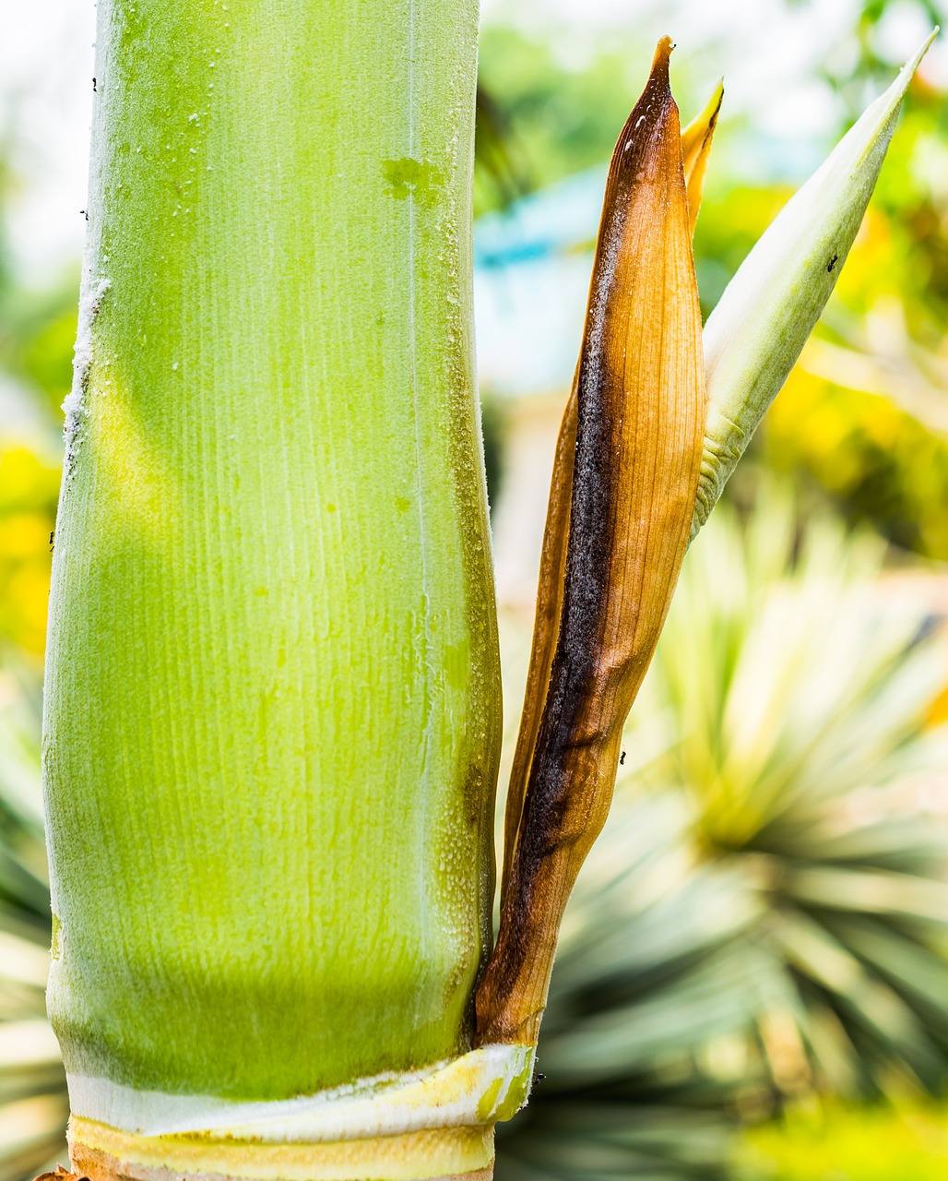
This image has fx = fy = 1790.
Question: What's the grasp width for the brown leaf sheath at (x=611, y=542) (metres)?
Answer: 0.037 metres

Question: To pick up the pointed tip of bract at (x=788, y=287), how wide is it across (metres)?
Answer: 0.024 metres

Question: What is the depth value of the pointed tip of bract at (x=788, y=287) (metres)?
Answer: 0.482 metres

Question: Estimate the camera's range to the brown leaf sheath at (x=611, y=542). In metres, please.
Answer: 0.477 metres

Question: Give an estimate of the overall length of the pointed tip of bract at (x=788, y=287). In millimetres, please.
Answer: 152 millimetres

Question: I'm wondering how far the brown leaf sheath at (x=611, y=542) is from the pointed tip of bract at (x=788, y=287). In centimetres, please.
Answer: 8.4 centimetres

